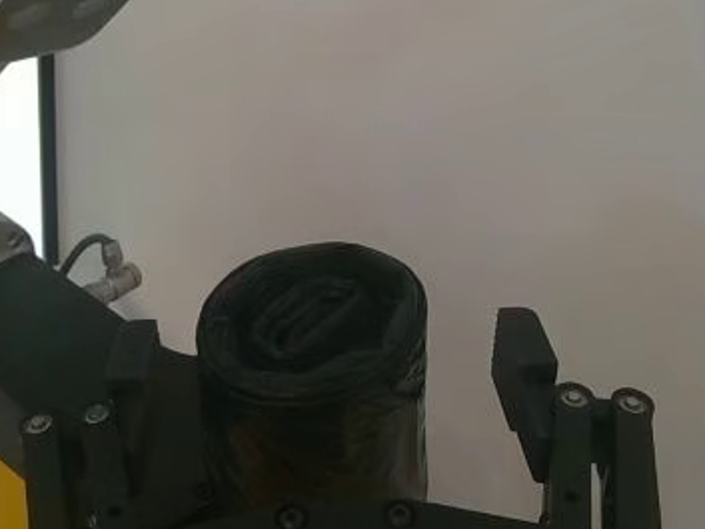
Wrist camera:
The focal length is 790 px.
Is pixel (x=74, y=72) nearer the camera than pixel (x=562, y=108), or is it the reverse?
pixel (x=562, y=108)

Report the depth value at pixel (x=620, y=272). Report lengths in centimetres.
31.1

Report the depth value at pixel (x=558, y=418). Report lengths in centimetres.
14.9

